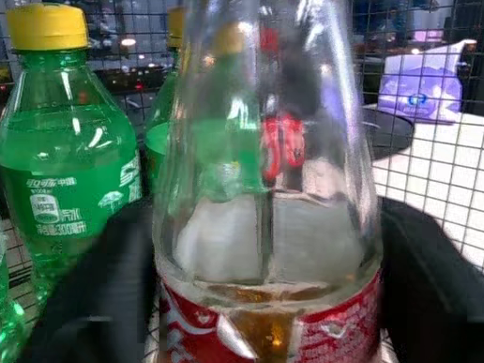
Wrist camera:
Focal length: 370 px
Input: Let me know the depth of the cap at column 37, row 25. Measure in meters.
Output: 0.143 m
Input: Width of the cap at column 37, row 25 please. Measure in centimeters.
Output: 1.7 cm
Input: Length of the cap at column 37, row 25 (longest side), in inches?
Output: 1.1 in
